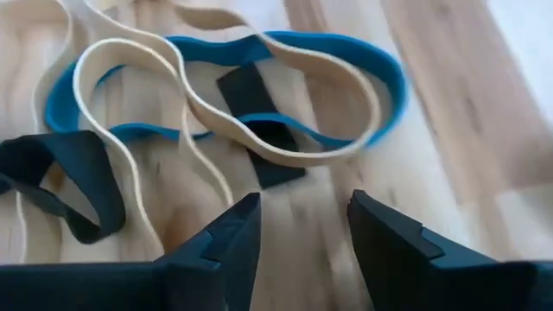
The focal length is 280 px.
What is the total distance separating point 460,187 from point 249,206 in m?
0.082

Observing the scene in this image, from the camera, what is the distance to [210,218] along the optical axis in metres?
0.116

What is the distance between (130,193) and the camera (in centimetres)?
12.2

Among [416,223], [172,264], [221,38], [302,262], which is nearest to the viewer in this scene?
[172,264]

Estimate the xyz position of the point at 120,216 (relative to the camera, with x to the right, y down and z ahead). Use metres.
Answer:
(-0.068, 0.026, 0.116)

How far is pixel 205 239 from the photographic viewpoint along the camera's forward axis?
66 mm

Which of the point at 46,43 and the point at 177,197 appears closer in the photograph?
the point at 177,197

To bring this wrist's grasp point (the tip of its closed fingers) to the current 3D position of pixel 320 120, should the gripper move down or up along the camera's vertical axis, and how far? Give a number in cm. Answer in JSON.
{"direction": "up", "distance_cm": 3.3}

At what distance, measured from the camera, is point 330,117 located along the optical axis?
0.121 meters

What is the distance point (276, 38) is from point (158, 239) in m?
0.098

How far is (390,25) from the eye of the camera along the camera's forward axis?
0.128 metres

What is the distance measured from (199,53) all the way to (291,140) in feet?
0.198

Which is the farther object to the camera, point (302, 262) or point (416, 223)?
point (302, 262)

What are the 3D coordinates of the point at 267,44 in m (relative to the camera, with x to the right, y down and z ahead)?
(-0.006, -0.047, 0.118)

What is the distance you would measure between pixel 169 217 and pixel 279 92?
0.236 ft

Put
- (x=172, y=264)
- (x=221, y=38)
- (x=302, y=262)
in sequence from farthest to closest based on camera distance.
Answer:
1. (x=221, y=38)
2. (x=302, y=262)
3. (x=172, y=264)

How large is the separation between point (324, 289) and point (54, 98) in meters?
0.140

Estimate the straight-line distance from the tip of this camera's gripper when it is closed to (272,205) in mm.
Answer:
16

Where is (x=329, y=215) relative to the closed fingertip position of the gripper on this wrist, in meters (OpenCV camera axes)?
(0.008, 0.005, 0.002)

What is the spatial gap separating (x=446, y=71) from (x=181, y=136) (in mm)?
117

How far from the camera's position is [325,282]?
0.106 m

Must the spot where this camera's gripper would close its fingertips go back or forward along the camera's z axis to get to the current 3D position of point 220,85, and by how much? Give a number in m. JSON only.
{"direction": "forward", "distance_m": 0.020}

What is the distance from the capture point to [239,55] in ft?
0.419

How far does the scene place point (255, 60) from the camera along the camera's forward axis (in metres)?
0.130

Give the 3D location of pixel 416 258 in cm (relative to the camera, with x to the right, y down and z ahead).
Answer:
(2.9, 2.3, 6.1)

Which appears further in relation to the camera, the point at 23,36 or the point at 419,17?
the point at 23,36

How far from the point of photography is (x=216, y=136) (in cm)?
12.3
